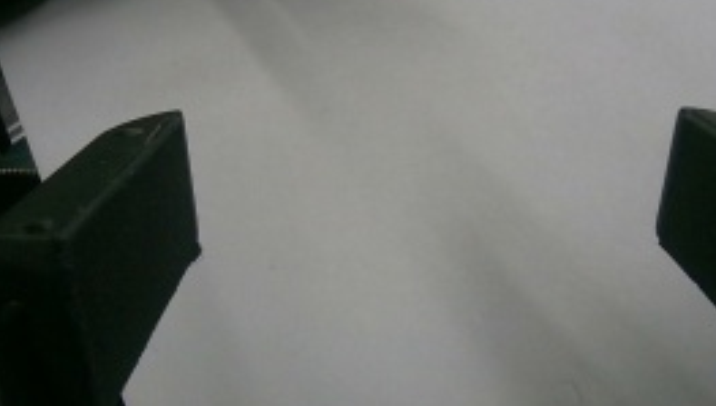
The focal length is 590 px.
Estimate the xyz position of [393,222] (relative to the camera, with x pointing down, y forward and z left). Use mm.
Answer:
(6, 184, -11)

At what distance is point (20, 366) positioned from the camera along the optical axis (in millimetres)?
71

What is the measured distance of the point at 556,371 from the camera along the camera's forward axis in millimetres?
150

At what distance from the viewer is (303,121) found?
215 millimetres

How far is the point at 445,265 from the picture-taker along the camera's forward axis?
17.2 cm

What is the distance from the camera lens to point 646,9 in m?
0.195

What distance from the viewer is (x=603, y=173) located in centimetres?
17.2

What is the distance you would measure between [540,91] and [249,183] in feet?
0.341

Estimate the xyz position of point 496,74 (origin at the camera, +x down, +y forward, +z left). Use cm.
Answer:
(-4.4, 20.0, -4.8)

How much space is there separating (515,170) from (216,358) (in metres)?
0.106

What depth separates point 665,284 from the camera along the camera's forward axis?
5.98 inches

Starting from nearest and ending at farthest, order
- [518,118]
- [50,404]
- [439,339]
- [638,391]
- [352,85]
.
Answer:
[50,404], [638,391], [439,339], [518,118], [352,85]

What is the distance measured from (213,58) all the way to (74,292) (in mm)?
192

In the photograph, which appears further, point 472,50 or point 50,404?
point 472,50

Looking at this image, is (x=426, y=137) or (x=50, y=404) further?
(x=426, y=137)

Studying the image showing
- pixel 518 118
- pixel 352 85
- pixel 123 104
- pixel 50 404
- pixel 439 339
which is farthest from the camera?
pixel 123 104

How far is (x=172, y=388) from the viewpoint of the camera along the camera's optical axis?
0.587 ft

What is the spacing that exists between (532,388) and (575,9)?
133 mm

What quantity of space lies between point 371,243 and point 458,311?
0.035m

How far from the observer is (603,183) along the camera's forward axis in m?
0.170

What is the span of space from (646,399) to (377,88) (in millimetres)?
129

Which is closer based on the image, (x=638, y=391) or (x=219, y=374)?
(x=638, y=391)

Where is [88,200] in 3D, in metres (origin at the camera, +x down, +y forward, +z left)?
(0.000, 0.074, 0.033)
